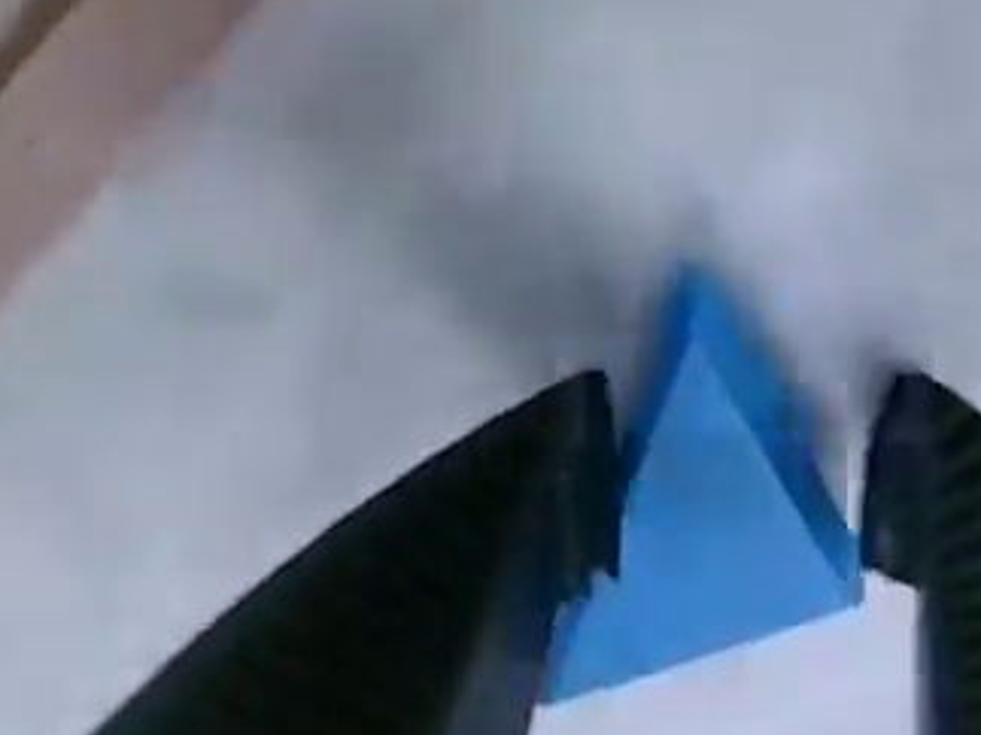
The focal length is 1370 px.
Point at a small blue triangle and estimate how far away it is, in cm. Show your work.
Position in the image: (736, 548)
Edges: (631, 488), (858, 565)
Span in pixels = sqrt((858 - 631)**2 + (565 - 488)**2) = 240 px
Real span ~ 2.2 cm
Distance from the camera = focal length * real span / span in pixels = 1370 * 2.2 / 240 = 12.6 cm
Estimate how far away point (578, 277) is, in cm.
12.0
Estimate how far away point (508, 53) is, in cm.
11.1
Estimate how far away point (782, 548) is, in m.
0.120
